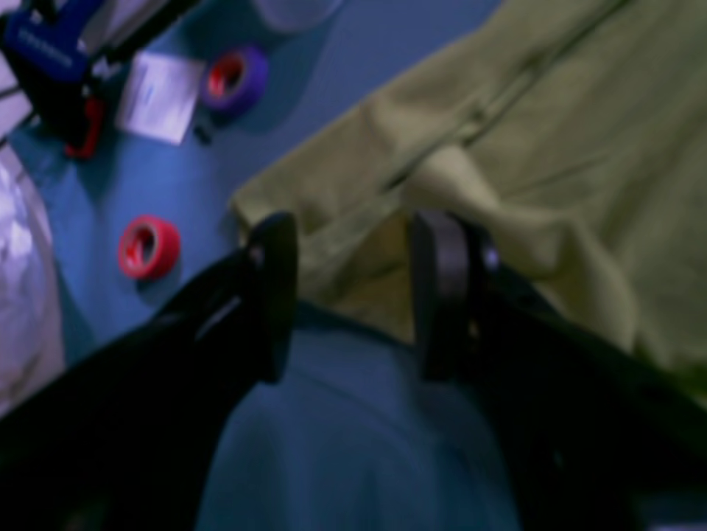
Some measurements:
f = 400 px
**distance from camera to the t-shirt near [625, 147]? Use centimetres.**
17.8 centimetres

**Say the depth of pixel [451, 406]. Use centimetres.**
19.0 centimetres

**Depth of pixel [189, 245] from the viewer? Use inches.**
11.4 inches

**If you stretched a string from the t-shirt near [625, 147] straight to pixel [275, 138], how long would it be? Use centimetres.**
20.3 centimetres

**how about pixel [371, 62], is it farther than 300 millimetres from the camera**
No

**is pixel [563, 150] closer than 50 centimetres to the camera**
Yes

